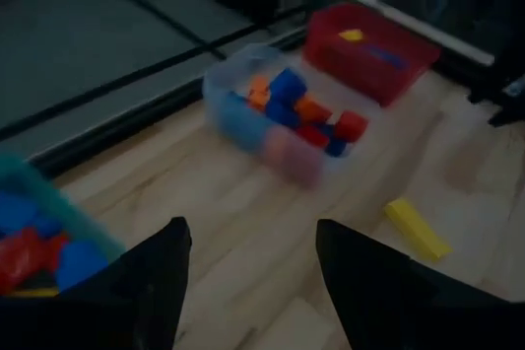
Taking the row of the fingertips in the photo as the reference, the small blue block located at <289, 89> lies above it.
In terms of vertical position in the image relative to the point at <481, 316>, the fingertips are further up.
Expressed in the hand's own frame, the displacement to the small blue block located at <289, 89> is 6 cm to the right, 3 cm up and 27 cm forward.
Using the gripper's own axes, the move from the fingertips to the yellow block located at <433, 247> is 20 cm to the right, 12 cm down and 19 cm forward.
